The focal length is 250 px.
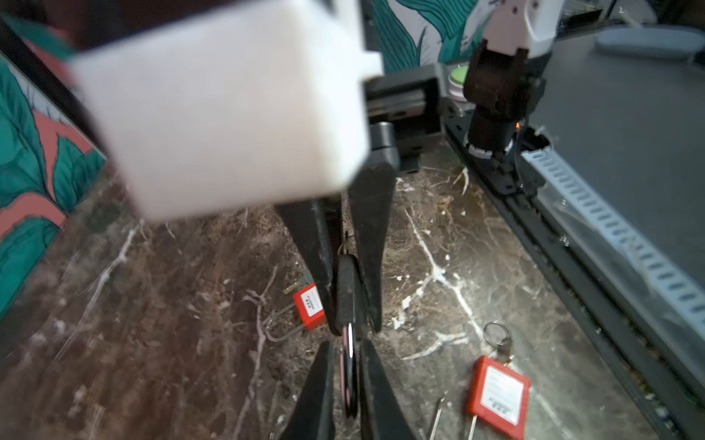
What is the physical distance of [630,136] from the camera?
38.5 centimetres

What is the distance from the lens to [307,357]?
0.265 m

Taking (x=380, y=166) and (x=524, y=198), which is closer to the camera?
(x=380, y=166)

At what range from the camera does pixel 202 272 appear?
0.346 m

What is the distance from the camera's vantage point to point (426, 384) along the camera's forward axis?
0.236 meters

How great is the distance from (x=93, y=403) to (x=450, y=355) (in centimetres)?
38.0

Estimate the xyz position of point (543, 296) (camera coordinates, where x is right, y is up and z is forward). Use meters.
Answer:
(0.217, -0.086, 0.269)

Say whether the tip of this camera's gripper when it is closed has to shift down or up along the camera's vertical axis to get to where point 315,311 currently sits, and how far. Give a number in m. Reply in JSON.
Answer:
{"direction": "down", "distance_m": 0.052}

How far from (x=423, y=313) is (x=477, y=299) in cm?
6.3

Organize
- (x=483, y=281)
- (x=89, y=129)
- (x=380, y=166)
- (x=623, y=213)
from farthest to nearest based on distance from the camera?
(x=89, y=129) > (x=623, y=213) > (x=483, y=281) > (x=380, y=166)

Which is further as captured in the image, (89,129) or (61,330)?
(89,129)

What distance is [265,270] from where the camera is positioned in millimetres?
335

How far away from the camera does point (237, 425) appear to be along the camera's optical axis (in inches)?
9.34

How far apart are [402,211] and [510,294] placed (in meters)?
0.160

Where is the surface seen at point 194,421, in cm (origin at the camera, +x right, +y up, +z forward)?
(-14.8, -19.3, 24.3)

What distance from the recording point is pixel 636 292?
25.6 cm

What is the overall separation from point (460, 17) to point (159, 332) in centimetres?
78.8

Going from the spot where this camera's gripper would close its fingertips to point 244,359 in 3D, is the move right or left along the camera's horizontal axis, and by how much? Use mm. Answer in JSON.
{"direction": "left", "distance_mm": 109}

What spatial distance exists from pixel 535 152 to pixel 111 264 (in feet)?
2.231

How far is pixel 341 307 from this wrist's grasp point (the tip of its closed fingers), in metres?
0.016

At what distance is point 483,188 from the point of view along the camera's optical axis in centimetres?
36.9

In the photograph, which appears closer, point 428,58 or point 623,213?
point 623,213

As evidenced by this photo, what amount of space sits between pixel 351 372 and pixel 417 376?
0.203 metres

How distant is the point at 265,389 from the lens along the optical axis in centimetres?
25.1

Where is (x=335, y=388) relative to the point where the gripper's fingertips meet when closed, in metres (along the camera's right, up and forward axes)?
(-0.008, -0.111, 0.149)

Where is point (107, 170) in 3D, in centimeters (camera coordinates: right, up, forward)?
(-51.1, 8.4, 53.2)

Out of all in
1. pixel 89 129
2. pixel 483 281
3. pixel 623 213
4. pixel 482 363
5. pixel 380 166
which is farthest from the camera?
pixel 89 129
